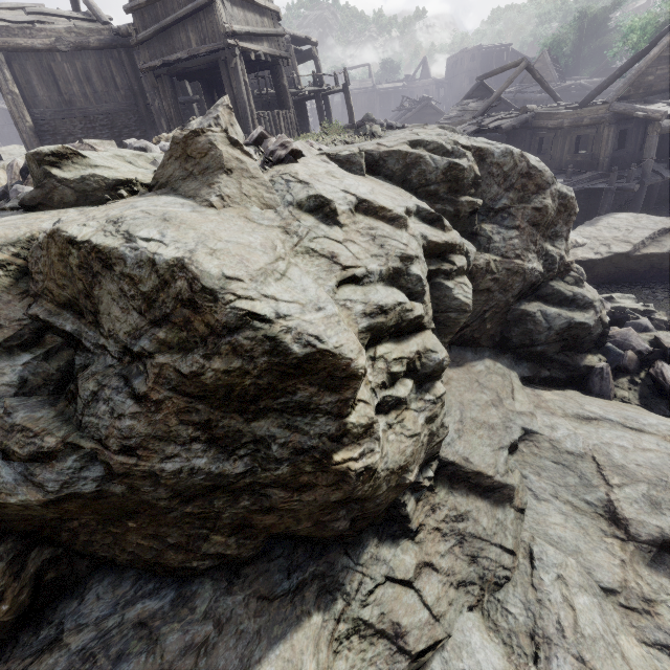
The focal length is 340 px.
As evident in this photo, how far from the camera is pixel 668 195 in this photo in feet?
69.4

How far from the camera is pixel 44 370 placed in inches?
114

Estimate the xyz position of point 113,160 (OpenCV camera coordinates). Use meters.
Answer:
(-3.17, -2.50, 4.80)

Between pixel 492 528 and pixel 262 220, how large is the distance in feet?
17.4

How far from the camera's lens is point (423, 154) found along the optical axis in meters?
6.18

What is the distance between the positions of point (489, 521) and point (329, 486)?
3.33m

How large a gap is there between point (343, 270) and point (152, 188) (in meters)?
2.47

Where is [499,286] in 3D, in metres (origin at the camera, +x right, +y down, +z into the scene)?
(3.53, -1.04, 7.18)

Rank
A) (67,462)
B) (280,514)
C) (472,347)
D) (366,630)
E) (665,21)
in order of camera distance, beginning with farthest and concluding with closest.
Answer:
(665,21) > (472,347) > (366,630) > (280,514) > (67,462)

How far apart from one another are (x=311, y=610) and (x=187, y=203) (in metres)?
4.62

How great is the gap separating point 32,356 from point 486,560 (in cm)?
592

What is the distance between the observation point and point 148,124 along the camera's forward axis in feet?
57.2

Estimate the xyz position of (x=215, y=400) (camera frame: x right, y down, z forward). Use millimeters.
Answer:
(-955, 521, 2670)

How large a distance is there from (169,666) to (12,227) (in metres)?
4.40

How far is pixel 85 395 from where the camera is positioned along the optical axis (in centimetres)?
271

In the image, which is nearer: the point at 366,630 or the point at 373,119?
the point at 366,630

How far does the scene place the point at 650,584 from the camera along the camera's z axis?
4578 millimetres

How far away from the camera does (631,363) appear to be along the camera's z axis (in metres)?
8.48

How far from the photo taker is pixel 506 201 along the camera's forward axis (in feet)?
24.0

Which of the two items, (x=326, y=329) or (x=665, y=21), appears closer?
(x=326, y=329)

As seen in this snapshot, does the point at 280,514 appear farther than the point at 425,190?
No

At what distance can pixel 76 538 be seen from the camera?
3375 millimetres

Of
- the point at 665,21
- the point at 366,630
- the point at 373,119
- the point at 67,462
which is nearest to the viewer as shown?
the point at 67,462
